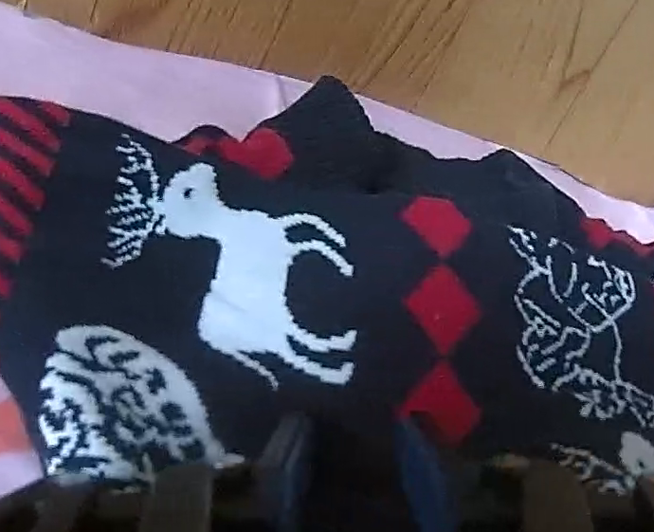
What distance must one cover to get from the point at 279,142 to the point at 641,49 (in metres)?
0.248

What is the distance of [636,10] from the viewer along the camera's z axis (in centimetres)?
35.0

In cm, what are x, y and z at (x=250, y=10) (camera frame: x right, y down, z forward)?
(-3.7, -12.0, 32.1)

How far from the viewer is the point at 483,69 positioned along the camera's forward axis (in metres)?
0.366

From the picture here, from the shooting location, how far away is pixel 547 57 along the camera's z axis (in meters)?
0.365

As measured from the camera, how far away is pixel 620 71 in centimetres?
37.4

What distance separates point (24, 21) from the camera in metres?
0.278

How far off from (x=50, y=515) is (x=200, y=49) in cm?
27.9

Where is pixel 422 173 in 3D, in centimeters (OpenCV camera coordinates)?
(4.0, -4.0, 30.1)

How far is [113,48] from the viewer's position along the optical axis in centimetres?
29.5

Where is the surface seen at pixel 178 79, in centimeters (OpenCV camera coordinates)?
(-6.5, -8.1, 29.9)

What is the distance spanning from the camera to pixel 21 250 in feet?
0.543

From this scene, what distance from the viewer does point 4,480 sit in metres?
0.137

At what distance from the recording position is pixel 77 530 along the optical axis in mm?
84
